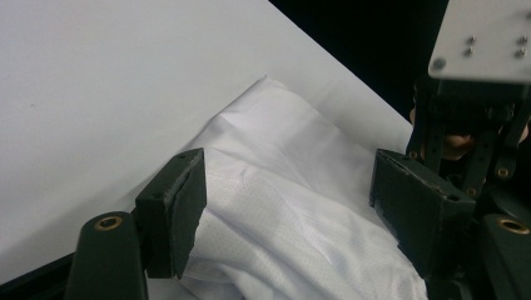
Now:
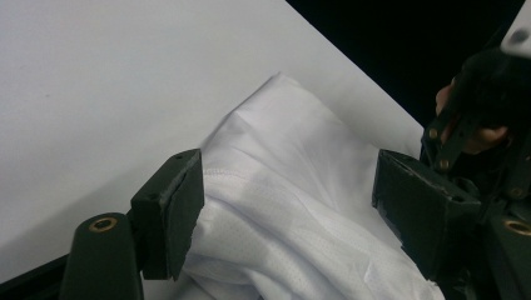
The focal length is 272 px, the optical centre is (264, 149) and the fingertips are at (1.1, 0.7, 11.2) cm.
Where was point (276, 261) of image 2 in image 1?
[261, 264]
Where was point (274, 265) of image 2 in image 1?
[260, 267]
